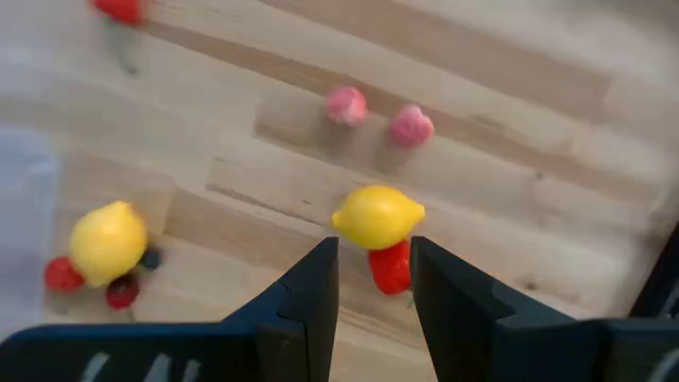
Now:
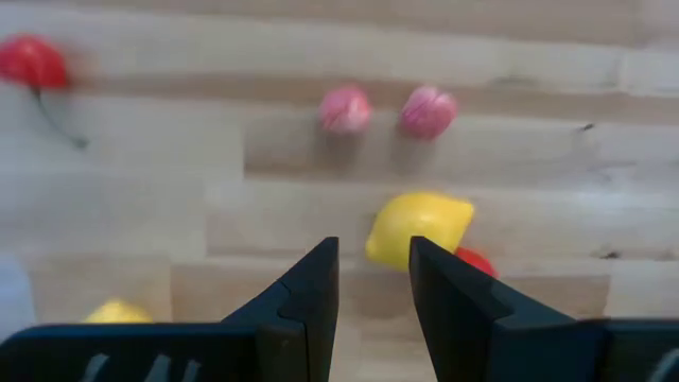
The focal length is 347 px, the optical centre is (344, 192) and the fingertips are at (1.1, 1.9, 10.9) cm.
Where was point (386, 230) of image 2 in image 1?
[351, 208]
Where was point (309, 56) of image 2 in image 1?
[329, 55]
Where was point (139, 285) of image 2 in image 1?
[144, 197]
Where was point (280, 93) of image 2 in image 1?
[298, 78]
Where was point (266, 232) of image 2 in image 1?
[258, 185]
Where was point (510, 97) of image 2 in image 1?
[482, 133]
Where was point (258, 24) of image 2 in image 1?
[296, 18]
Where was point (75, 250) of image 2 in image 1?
[102, 154]
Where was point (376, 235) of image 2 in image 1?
[342, 211]
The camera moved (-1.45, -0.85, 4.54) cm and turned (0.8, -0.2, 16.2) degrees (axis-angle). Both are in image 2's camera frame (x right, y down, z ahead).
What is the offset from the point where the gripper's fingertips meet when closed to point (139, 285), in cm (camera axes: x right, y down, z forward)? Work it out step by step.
Match in image 1: (144, 197)
Lens distortion: small
With the camera's turn undone = (144, 197) rotated by (-0.8, 0.2, -16.2) degrees = (155, 257)
Shift in y = 257 - 285 = -28 px
Pixels from centre = 257 - 192 = 65 px
Depth = (focal length × move down - pixels from centre × move ahead) / shift = (347 × (-0.85) - 65 × 4.54) / (-28) = (-294.95 - 295.1) / (-28) = -590.05 / (-28) = 21.1 cm
Right of the camera ≈ -12.6 cm
Down from the camera ≈ 5.8 cm
From the fingertips = (right, down, depth) - fingertips = (-12.6, 5.8, 21.1) - (1.1, 1.9, 10.9) = (-13.7, 3.9, 10.2) cm
Between the fingers? no
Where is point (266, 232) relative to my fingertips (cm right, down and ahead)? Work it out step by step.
Match in image 1: (258, 185)
Lens distortion: small
With the camera's turn undone = (258, 185) rotated by (-0.8, 0.2, -16.2) degrees = (261, 214)
Shift in y = 214 - 232 = -18 px
Pixels from centre = 214 - 192 = 22 px
Depth = (focal length × move down - pixels from centre × move ahead) / shift = (347 × (-0.85) - 22 × 4.54) / (-18) = (-294.95 - 99.88) / (-18) = -394.83 / (-18) = 21.9 cm
Right of the camera = (x - centre x) × depth / focal length = (266 - 344) × 21.9 / 347 = -4.9 cm
Down from the camera = (y - centre y) × depth / focal length = (232 - 192) × 21.9 / 347 = 2.5 cm
From the fingertips = (right, down, depth) - fingertips = (-4.9, 2.5, 21.9) - (1.1, 1.9, 10.9) = (-6.0, 0.6, 11.0) cm
Between the fingers? no
